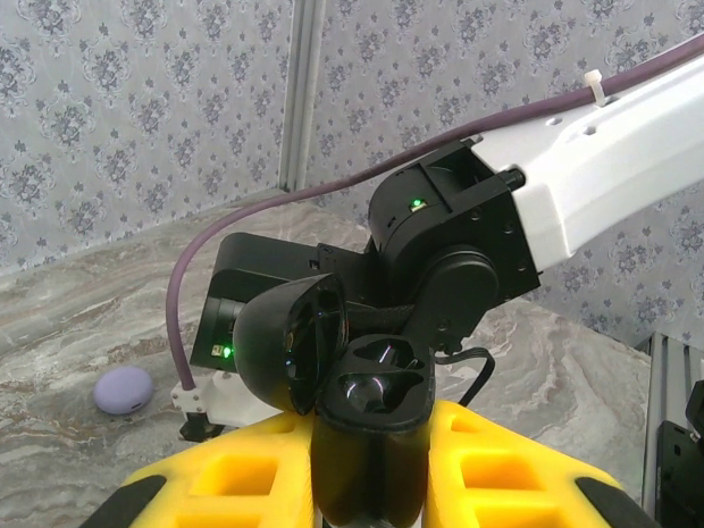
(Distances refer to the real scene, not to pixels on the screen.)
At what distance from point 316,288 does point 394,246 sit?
0.355 feet

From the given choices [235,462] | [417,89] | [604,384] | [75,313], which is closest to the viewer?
[235,462]

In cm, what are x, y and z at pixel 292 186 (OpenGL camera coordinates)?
(-12.9, 16.6, -96.2)

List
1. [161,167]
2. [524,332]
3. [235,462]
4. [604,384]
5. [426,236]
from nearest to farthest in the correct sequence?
[235,462], [426,236], [604,384], [524,332], [161,167]

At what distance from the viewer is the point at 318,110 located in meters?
0.887

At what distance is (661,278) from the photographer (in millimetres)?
648

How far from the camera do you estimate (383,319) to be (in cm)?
19.0

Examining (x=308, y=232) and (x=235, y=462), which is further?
(x=308, y=232)

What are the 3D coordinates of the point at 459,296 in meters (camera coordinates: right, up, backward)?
(0.045, -0.014, -0.186)

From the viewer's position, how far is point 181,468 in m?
0.062

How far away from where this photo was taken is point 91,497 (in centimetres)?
34.0

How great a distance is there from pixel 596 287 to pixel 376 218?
62.8 centimetres

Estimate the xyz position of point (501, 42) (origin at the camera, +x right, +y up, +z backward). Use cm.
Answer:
(22.4, 33.2, -66.1)

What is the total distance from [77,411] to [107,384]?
3.3cm

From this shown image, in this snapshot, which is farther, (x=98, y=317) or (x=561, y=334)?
(x=561, y=334)

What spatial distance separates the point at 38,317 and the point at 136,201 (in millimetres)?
246

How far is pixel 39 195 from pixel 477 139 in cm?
57.6

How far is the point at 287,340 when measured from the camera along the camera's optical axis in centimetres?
6.8

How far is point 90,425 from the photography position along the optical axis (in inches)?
15.37

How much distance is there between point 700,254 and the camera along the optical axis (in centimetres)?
61.1

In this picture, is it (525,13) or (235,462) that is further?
(525,13)

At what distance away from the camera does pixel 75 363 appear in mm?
444

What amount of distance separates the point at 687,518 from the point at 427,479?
0.474 meters
